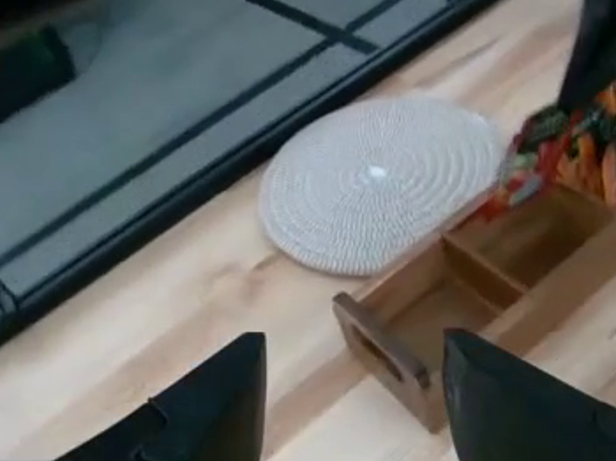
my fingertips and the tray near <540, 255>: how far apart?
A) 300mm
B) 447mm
A
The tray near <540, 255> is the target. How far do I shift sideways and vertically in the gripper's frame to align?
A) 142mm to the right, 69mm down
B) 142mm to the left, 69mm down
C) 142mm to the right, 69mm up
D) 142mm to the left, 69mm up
A
